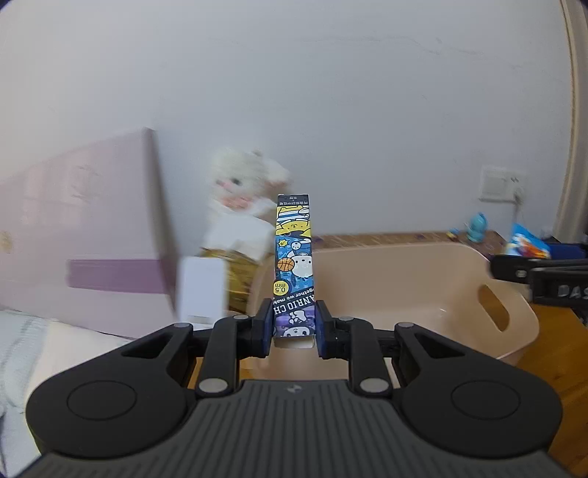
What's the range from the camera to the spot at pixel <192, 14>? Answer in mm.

Around 403 millimeters.

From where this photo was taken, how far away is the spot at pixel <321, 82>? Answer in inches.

19.0 inches from the camera.

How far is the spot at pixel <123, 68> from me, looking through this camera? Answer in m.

Close to 0.451 meters.

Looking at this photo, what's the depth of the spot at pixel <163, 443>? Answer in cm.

It's about 3.8 centimeters away.

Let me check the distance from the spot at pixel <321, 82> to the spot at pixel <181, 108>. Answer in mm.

It comes to 298 millimeters.

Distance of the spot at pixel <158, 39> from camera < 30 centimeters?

No.

